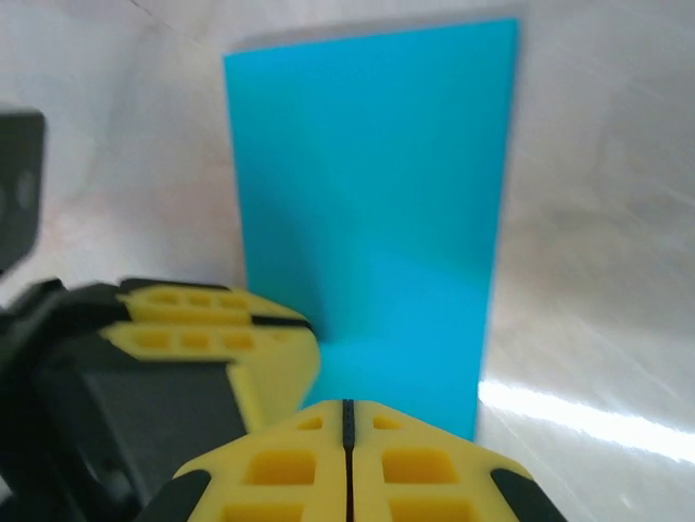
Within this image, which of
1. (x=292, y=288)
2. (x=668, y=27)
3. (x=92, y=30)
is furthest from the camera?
(x=92, y=30)

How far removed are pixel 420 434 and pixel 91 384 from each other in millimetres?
80

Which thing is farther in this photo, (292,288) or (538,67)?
(292,288)

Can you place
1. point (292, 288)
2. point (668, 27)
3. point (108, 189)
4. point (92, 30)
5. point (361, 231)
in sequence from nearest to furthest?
1. point (668, 27)
2. point (361, 231)
3. point (292, 288)
4. point (92, 30)
5. point (108, 189)

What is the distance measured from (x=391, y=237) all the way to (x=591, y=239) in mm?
52

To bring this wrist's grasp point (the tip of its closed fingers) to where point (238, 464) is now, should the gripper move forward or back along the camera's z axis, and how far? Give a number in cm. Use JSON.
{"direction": "back", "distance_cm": 2.8}

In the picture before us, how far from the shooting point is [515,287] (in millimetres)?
110

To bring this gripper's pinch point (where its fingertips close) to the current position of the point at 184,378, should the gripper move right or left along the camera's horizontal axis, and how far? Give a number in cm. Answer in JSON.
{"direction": "left", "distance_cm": 4.2}

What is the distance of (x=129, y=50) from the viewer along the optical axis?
0.18m

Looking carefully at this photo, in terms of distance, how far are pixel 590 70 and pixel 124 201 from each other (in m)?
0.20

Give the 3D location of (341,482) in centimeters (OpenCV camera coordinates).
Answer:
(0.0, 3.2, 6.1)

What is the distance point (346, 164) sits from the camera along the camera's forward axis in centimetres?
13.0

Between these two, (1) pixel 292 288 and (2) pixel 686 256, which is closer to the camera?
(2) pixel 686 256

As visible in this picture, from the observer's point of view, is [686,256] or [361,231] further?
[361,231]

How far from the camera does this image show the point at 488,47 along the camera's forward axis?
0.323 feet

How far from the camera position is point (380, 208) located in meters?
0.13

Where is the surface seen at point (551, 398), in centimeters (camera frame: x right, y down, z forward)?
(5.5, 3.6, 11.2)

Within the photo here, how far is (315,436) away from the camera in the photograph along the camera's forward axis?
0.07 meters

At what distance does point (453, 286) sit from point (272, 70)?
8.9cm

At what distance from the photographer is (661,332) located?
9.3cm

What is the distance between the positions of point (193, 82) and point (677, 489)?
0.627 ft

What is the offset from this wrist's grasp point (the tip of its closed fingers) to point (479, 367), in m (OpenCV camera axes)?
(0.038, -0.005, 0.029)

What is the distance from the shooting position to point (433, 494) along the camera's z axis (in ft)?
0.19

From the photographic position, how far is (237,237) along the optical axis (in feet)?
0.55

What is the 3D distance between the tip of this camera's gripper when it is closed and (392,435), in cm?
2.1

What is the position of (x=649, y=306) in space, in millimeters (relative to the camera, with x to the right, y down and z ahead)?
(68, 10, 93)

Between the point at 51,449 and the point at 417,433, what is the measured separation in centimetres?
9.8
